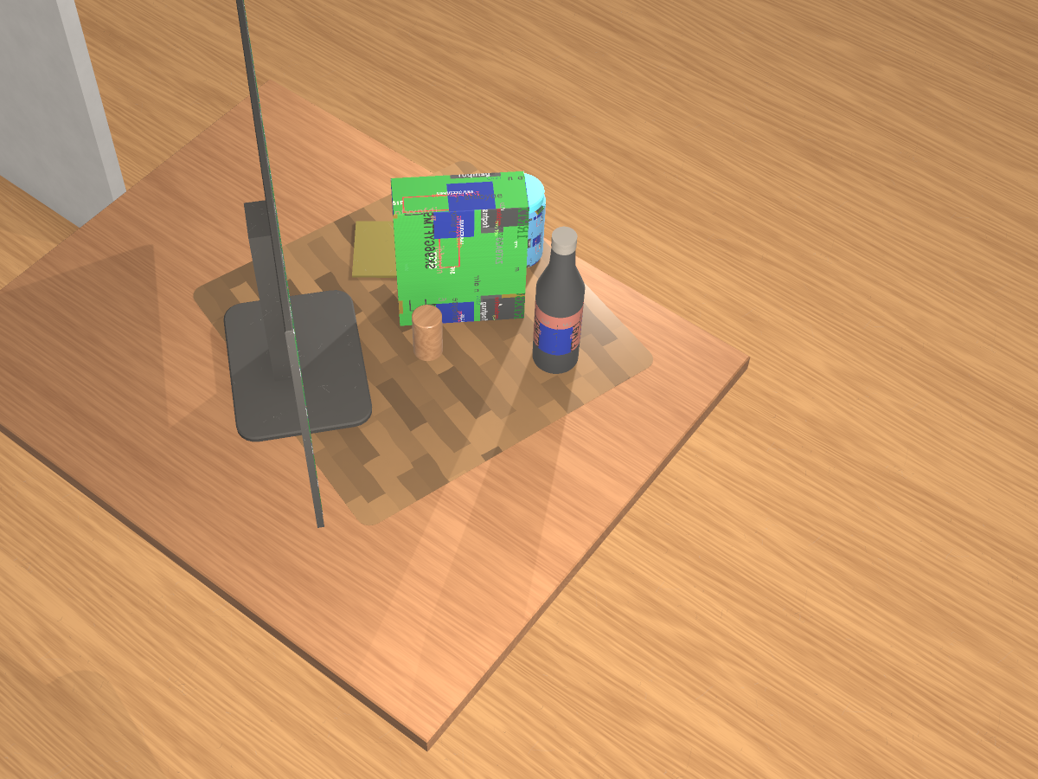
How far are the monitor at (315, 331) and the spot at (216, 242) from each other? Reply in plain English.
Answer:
I get 0.7 feet.
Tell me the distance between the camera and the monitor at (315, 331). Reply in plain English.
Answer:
Around 6.2 feet.
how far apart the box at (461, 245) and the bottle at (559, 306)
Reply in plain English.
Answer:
Around 0.5 feet, point to point.
